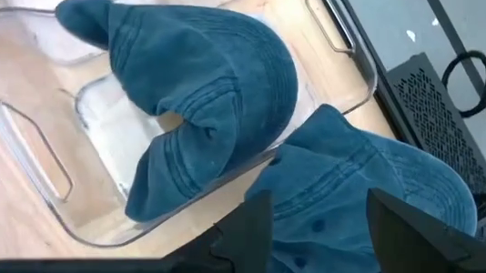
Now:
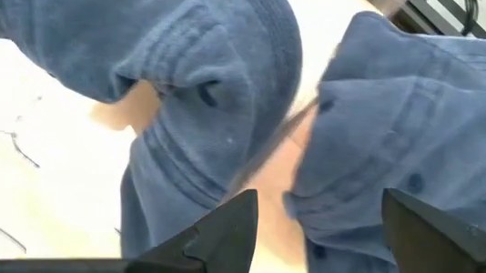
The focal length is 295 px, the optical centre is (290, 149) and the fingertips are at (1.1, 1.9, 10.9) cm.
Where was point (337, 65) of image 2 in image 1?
[296, 134]
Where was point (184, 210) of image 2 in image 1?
[174, 195]
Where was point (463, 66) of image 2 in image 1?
[381, 161]
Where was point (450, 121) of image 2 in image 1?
[349, 196]
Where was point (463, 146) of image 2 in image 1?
[358, 213]
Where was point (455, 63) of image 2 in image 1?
[376, 157]
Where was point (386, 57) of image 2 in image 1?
[330, 140]
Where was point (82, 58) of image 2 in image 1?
[145, 87]
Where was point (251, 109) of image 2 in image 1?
[231, 149]
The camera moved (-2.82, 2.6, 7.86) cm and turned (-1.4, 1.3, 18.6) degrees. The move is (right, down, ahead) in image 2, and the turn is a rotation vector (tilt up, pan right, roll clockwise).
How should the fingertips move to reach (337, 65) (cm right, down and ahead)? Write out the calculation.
Match in image 1: (296, 134)
Lens distortion: small
Corrected for the turn = (296, 134) rotated by (1.4, -1.3, -18.6) degrees = (283, 127)
Parallax in y = 127 − 65 = 62 px
Pixels from centre = 127 − 149 = -22 px
Depth = (focal length × move down − pixels from centre × move ahead) / parallax = (295 × 2.6 − (-22) × 7.86) / 62 = (767 − (-172.92)) / 62 = 939.92 / 62 = 15.2 cm
Right of the camera = (x − centre x) × depth / focal length = (337 − 290) × 15.2 / 295 = 2.4 cm
Down from the camera = (y − centre y) × depth / focal length = (65 − 149) × 15.2 / 295 = -4.3 cm
From the fingertips = (right, down, depth) − fingertips = (2.4, -4.3, 15.2) − (1.1, 1.9, 10.9) = (1.3, -6.2, 4.3) cm
Would the fingertips close on that exact spot? no
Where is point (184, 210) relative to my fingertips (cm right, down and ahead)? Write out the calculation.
Match in image 1: (174, 195)
Lens distortion: small, but the parallax is too slight for a reliable depth
Depth by eye ≈ 13.7 cm
Right of the camera = (x − centre x) × depth / focal length = (184 − 290) × 13.7 / 295 = -4.9 cm
Down from the camera = (y − centre y) × depth / focal length = (210 − 149) × 13.7 / 295 = 2.8 cm
From the fingertips = (right, down, depth) − fingertips = (-4.9, 2.8, 13.7) − (1.1, 1.9, 10.9) = (-6.0, 0.9, 2.8) cm
Would the fingertips close on that exact spot? no
